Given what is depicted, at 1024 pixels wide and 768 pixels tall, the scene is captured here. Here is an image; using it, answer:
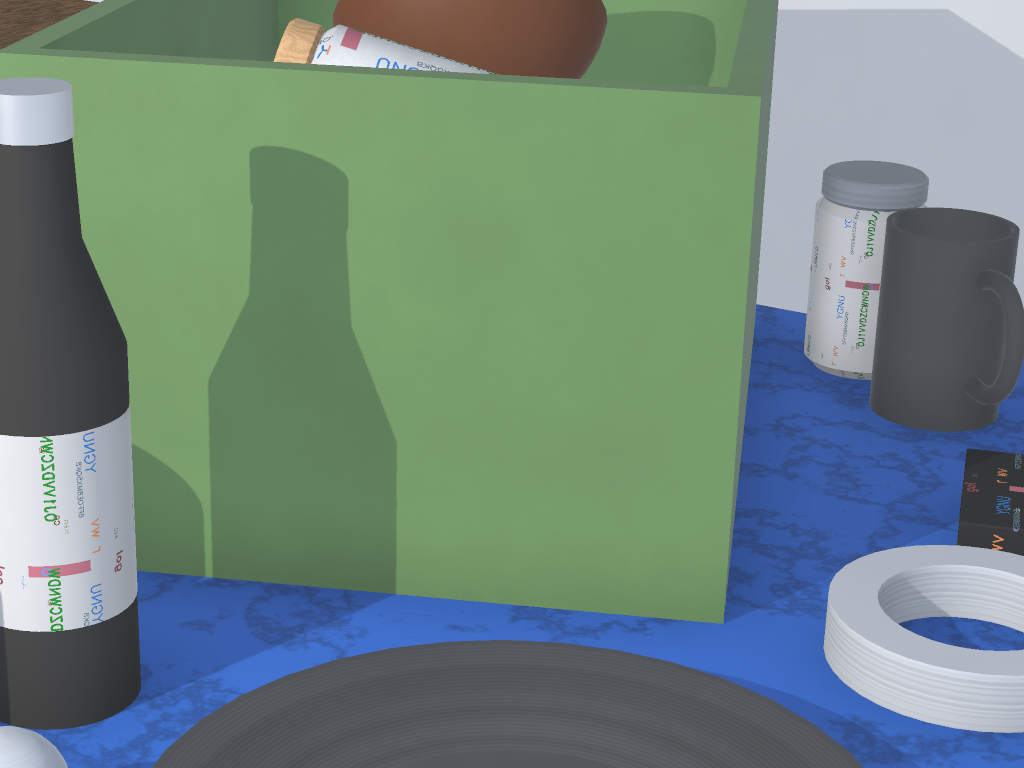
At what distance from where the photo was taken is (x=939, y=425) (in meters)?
1.04

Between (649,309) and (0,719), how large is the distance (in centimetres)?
29.0

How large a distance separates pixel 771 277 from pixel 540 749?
746 millimetres

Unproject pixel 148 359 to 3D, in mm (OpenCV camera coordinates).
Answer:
(-149, -10, 823)

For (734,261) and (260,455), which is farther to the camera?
(260,455)

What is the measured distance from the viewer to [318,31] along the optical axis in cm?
84.6

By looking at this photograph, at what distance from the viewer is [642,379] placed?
0.80 metres

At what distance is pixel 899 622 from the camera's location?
83.1 cm

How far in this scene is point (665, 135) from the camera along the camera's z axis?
761mm

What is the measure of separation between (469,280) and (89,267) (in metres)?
0.16

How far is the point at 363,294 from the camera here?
80.0 cm

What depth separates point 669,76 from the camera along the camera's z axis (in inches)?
44.97

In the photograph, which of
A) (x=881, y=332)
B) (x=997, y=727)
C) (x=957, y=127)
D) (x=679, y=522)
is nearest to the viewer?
(x=997, y=727)

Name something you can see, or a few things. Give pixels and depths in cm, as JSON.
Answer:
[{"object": "mug", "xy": [947, 320], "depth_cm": 101.8}]

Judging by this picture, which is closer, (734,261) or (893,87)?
(734,261)

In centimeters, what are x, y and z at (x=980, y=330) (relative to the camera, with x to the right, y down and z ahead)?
(23.9, -2.7, 102.2)

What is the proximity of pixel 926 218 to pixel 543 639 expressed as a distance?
1.250 feet

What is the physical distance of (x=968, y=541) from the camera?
0.87 meters
